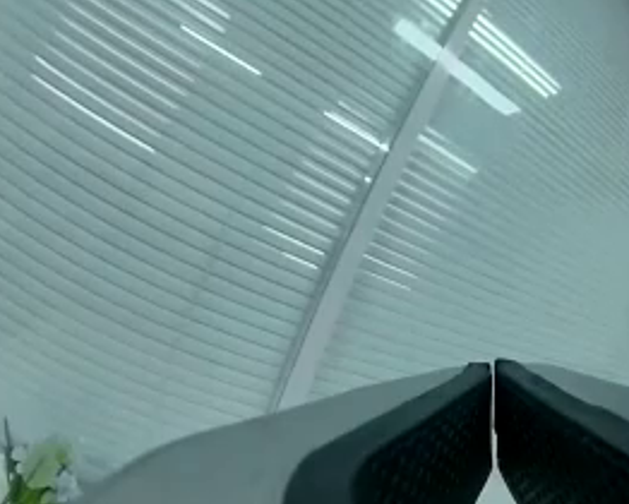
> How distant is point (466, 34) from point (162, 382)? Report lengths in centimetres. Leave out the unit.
71.9
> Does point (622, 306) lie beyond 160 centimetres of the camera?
No
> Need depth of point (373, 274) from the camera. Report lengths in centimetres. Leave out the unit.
56.9
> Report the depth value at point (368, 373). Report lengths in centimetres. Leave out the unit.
58.4
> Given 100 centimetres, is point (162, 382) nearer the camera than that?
Yes
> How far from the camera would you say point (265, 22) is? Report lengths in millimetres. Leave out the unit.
496
